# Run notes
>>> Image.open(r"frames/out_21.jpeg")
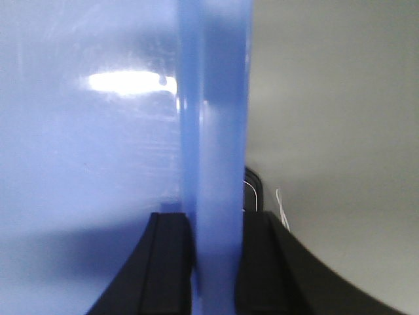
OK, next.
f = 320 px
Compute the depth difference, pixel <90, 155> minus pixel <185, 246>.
0.042 metres
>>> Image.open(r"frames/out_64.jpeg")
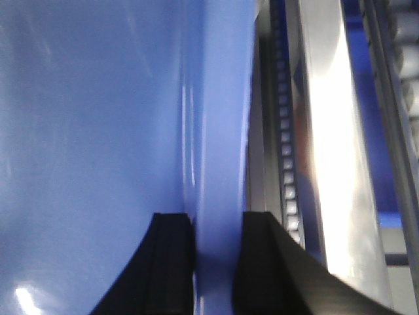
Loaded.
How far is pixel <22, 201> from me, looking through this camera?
0.204 metres
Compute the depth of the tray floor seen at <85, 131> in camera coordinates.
0.208 metres
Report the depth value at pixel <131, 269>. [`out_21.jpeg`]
0.081 metres
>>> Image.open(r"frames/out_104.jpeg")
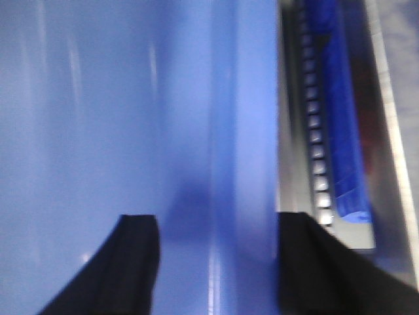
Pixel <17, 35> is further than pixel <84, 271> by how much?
0.169 metres
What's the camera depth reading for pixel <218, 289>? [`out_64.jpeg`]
0.090 metres
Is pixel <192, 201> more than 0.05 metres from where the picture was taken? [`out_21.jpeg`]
Yes
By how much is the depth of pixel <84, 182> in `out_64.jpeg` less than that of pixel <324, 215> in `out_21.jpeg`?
0.759 metres
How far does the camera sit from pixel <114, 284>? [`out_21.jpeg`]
0.076 metres
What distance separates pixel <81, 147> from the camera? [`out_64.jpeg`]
0.205 metres
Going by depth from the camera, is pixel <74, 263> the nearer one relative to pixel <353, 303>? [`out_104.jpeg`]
No
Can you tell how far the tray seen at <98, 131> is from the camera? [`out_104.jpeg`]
0.207 metres
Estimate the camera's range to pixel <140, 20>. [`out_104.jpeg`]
0.239 metres
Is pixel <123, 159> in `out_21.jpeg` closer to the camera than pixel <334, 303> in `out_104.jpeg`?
No
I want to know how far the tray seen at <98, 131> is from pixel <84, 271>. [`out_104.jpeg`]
0.139 metres
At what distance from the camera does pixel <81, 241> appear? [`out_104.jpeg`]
0.200 metres
